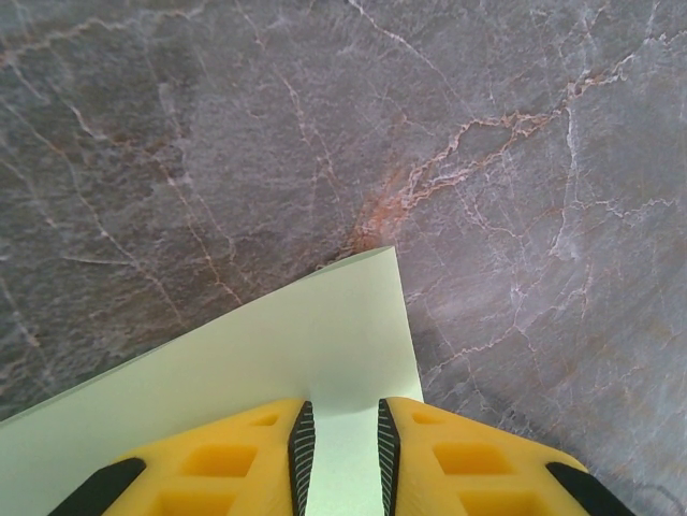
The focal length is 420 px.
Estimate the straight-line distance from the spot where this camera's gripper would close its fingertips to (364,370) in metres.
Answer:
0.011

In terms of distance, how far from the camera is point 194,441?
0.070m

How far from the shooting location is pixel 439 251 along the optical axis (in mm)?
98

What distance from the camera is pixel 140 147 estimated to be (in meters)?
0.063

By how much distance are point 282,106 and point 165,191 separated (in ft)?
0.079

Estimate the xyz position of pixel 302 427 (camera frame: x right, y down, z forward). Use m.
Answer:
(-0.007, 0.032, 0.081)

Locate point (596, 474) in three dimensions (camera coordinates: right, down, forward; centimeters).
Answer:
(11.1, 9.2, 17.9)

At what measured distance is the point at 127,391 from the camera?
0.072 m

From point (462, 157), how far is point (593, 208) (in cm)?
5.6

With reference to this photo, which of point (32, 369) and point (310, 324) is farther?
point (310, 324)

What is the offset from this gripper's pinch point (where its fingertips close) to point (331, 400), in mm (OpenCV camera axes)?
(-3, -3, 0)

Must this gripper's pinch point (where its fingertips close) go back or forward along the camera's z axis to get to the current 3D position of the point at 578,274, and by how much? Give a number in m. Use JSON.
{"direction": "forward", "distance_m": 0.036}

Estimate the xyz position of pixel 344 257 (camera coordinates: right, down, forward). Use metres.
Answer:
(0.001, 0.000, 0.086)

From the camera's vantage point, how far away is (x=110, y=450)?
74mm

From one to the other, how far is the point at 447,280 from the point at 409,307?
1.2 cm

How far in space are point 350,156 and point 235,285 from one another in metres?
0.032

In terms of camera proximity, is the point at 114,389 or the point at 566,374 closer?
the point at 114,389

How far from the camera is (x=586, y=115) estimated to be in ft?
0.362

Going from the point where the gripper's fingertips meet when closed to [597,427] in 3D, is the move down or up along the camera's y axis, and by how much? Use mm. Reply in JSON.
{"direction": "down", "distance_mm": 32}

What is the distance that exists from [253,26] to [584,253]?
11.3 centimetres

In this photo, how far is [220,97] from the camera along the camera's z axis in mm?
67

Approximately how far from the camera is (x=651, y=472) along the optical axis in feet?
0.689

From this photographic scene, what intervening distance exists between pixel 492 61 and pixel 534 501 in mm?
83

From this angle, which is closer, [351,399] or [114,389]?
[114,389]

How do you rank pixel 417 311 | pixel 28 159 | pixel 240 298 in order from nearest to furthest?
pixel 28 159
pixel 240 298
pixel 417 311

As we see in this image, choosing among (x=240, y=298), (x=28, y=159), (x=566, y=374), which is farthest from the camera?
(x=566, y=374)

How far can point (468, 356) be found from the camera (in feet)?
0.376
